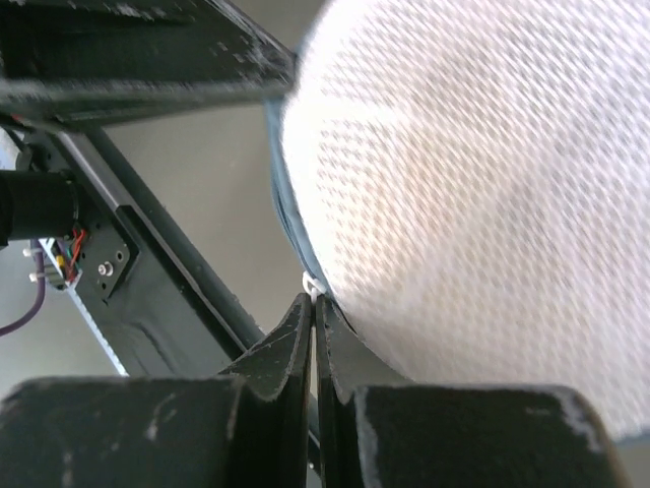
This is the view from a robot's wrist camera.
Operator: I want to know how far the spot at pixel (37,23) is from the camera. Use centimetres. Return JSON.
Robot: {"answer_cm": 10.7}
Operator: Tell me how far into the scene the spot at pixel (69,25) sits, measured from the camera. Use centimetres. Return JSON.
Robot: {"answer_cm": 10.9}
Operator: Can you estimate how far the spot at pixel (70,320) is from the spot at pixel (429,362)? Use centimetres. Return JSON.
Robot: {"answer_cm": 43.1}
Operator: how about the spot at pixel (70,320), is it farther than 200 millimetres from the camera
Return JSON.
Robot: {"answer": true}
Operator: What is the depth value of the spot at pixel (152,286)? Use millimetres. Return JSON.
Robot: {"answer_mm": 350}
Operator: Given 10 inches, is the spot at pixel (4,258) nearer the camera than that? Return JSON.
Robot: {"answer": false}
